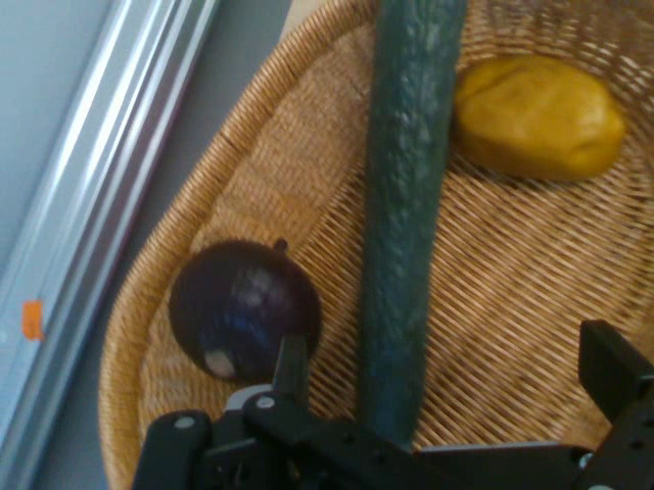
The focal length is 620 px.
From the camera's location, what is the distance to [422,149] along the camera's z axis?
28.3 centimetres

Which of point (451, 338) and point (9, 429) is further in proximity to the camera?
point (9, 429)

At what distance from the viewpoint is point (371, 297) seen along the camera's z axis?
0.301 metres

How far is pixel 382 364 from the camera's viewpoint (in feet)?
0.979

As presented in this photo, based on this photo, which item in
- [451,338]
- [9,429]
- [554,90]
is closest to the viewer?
[554,90]

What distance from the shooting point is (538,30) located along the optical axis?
325 millimetres

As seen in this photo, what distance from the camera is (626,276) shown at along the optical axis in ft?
0.999

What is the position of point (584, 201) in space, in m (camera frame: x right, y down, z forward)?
(0.130, -0.022, 0.317)

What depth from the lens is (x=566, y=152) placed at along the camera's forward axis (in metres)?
0.280

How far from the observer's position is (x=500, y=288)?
32.5 centimetres

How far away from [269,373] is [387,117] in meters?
0.133

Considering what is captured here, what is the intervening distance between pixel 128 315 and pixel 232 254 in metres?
0.070

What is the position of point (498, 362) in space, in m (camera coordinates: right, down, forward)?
(0.088, 0.061, 0.319)

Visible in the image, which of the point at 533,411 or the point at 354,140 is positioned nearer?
the point at 533,411

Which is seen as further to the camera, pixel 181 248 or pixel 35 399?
pixel 35 399

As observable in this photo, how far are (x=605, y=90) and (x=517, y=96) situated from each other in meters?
0.038

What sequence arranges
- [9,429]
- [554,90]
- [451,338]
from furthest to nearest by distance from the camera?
[9,429]
[451,338]
[554,90]

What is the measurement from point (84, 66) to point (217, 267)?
32.6 centimetres

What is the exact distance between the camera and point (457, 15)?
0.275 meters

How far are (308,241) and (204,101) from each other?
0.854ft

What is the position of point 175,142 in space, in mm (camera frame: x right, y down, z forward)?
(-142, -95, 576)

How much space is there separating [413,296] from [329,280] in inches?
2.99

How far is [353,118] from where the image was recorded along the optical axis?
14.33 inches
